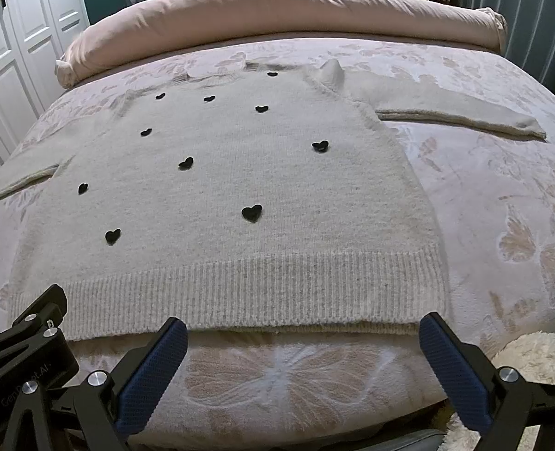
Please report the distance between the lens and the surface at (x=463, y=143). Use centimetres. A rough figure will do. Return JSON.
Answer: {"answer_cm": 35}
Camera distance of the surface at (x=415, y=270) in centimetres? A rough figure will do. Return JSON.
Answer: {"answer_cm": 22}
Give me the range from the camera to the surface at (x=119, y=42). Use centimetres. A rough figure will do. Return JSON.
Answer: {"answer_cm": 66}
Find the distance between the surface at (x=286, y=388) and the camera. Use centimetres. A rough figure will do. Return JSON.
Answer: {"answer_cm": 18}
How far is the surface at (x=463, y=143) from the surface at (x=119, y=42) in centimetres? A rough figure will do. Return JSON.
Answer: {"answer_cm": 97}
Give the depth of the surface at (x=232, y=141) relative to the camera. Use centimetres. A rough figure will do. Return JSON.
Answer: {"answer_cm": 35}
